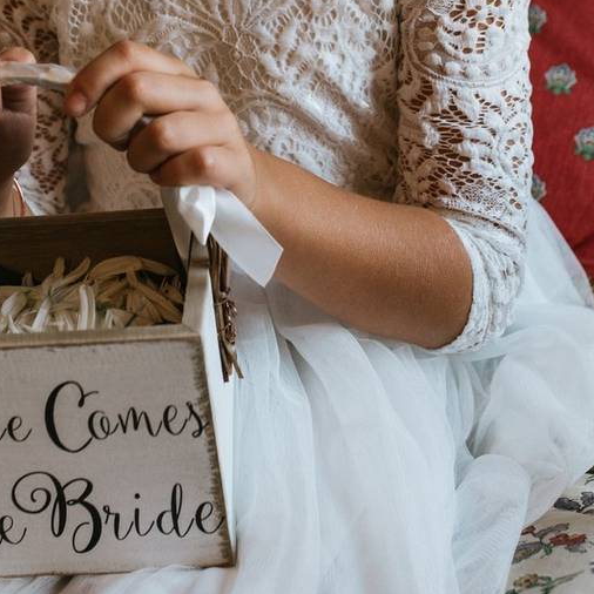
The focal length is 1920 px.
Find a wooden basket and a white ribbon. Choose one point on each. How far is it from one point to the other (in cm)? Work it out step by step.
Wooden basket: pixel (51, 417), depth ≈ 78.5 cm
White ribbon: pixel (221, 225), depth ≈ 80.5 cm
Offset in the image plane ≈ 10.6 cm
Depth offset = 80.5 − 78.5 = 2.0 cm
Distance = √(offset in the image plane² + depth offset²) = √(10.6² + 2.0²) = 10.8 cm
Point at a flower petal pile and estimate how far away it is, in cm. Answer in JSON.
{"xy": [52, 301], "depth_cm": 82.9}
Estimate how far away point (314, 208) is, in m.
0.866
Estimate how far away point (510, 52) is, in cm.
92.2
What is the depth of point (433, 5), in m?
0.914
